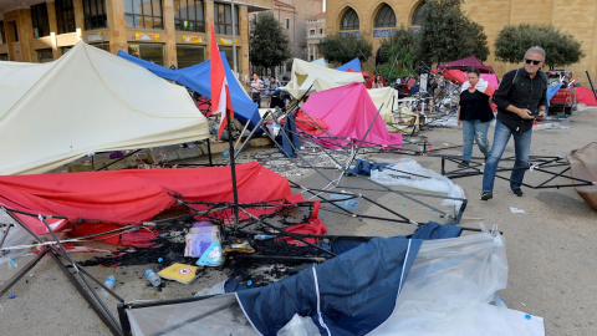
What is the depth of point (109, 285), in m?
3.521
